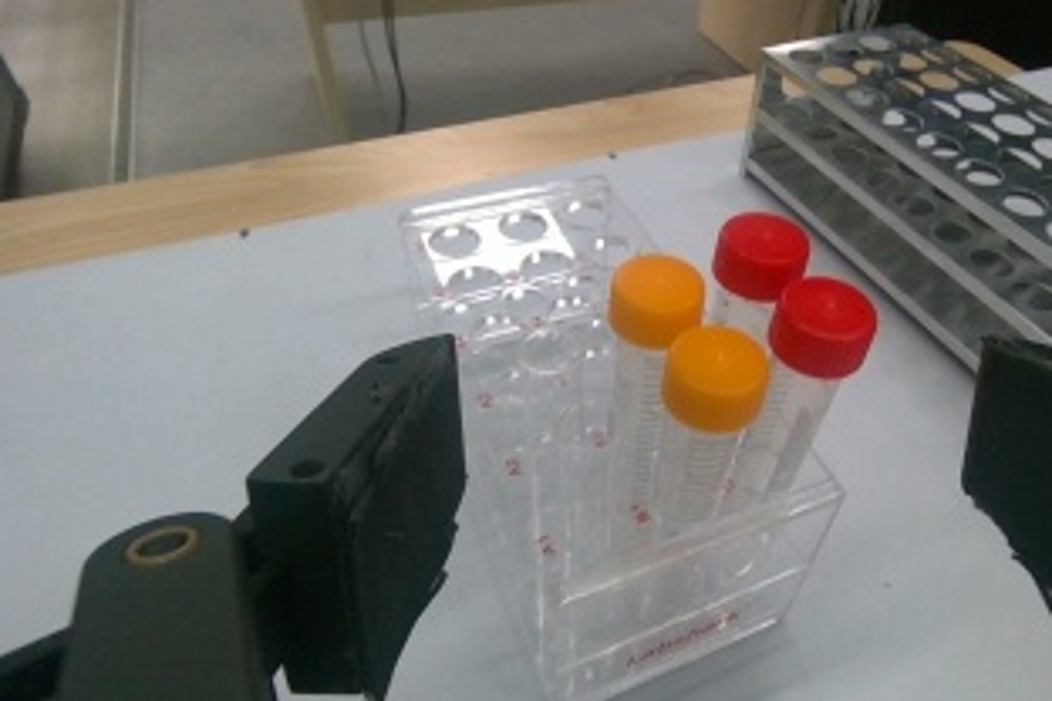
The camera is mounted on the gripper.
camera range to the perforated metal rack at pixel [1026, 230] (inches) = 10.6
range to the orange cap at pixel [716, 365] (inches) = 5.6
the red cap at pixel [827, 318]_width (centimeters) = 1.9
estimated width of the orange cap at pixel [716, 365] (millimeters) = 20
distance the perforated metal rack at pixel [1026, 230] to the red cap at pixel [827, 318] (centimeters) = 16.8
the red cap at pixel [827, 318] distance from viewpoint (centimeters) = 14.6
